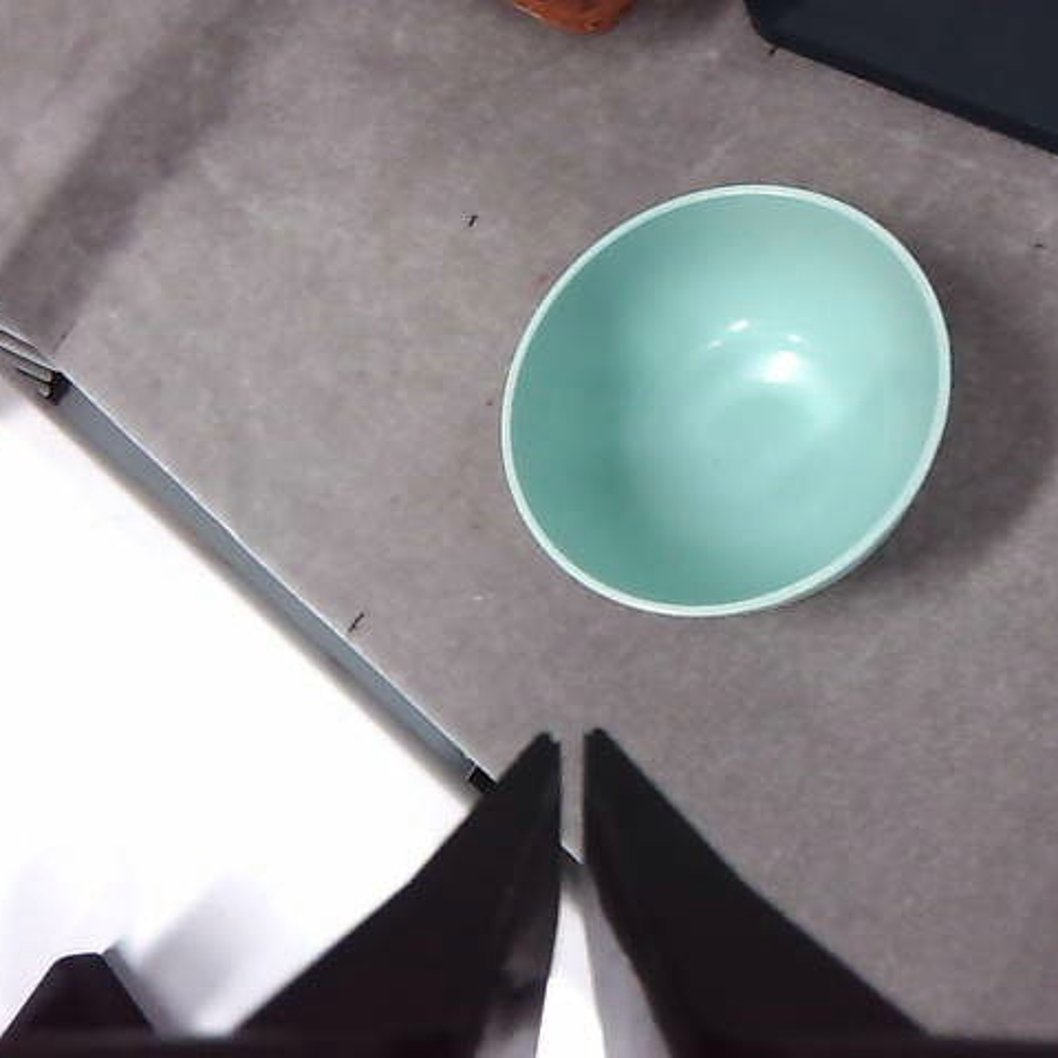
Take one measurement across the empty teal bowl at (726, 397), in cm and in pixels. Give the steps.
Real size ≈ 11.8 cm
Edges: (501, 402), (948, 402)
Apparent size = 948 − 501 = 447 px
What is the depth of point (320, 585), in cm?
35.8
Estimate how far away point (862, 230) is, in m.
0.25
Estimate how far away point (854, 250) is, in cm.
26.0
